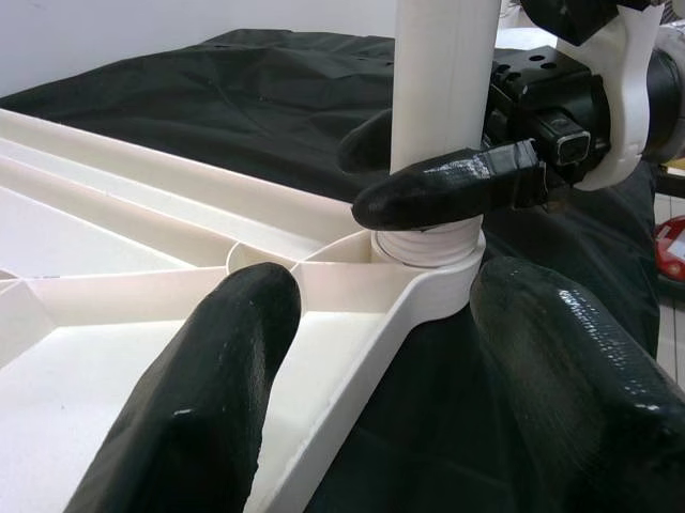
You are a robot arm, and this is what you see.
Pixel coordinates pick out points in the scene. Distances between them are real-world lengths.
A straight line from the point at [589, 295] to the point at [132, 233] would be 24.2 cm long.
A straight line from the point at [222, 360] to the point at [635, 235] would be 25.8 cm long.
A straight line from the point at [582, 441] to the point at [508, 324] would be 2.6 cm long.
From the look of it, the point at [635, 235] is 24.5 cm from the camera.
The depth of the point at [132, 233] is 24.9 cm.
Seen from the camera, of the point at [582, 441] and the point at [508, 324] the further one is the point at [508, 324].
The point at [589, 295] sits 7.3 cm from the camera.
